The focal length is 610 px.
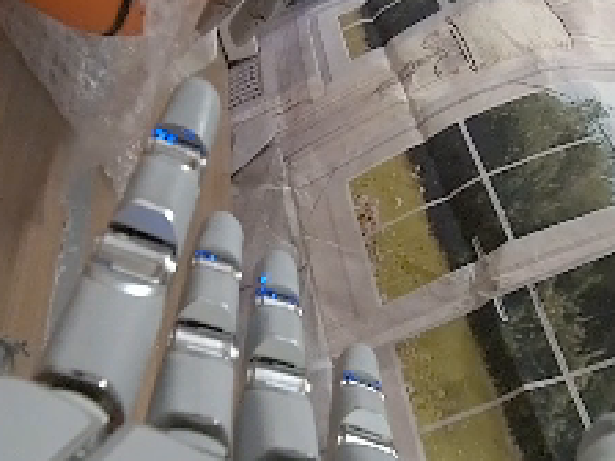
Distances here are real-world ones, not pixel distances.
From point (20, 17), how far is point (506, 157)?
1.390 feet

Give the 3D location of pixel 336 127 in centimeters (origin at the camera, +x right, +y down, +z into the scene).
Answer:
(3.4, -10.2, 70.8)

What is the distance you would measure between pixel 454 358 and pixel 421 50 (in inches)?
14.14

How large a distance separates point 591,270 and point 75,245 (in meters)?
0.39

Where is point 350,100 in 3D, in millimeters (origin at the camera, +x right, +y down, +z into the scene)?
(50, -133, 728)

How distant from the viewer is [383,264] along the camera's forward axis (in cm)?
57.4

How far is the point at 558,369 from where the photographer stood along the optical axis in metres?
0.46

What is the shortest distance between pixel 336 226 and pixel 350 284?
0.221 feet

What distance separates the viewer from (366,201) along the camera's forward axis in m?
0.62

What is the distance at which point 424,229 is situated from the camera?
0.57 metres

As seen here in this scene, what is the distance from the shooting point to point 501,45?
2.200 ft

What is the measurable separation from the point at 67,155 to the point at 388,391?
309 mm

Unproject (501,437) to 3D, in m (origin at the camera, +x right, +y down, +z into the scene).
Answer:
(0.150, 0.148, 0.450)

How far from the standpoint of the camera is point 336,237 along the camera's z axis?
0.61 m

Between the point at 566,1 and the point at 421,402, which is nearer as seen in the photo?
the point at 421,402

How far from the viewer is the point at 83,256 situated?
31.4 centimetres

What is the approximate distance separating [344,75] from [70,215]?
506 mm

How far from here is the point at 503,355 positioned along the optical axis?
481 millimetres

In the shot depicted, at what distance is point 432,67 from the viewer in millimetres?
693
